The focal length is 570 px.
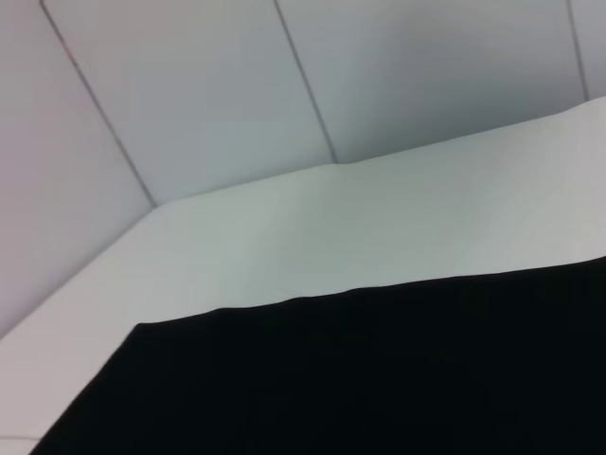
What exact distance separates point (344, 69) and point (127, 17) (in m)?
0.366

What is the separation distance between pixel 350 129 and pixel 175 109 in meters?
0.313

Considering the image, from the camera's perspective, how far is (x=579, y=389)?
36.9 centimetres

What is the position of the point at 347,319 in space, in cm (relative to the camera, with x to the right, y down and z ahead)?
(3.7, 8.5, 53.9)

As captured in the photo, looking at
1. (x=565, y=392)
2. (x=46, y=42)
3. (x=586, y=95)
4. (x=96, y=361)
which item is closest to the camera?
(x=565, y=392)

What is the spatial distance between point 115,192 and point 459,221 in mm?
684

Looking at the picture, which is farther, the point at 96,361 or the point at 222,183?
the point at 222,183

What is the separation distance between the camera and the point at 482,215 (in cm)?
62.8

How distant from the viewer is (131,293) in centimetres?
81.2

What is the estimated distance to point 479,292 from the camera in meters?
0.500

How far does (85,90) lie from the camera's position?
1028 millimetres

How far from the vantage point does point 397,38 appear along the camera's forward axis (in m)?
0.850

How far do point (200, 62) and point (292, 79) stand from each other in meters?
0.158

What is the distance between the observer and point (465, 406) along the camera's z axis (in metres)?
0.391

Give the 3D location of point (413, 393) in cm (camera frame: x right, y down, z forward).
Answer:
(7.6, 12.0, 42.0)

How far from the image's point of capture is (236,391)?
1.657ft

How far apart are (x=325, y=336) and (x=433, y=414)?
5.98 inches

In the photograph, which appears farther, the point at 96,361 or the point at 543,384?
the point at 96,361

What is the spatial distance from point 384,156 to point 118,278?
0.460 metres

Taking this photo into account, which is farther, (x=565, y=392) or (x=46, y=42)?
(x=46, y=42)

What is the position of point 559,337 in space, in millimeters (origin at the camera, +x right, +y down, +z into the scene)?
(180, 78, 416)

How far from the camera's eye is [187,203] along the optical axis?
1.096 meters

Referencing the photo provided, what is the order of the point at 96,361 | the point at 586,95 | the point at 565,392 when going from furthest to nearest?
1. the point at 586,95
2. the point at 96,361
3. the point at 565,392
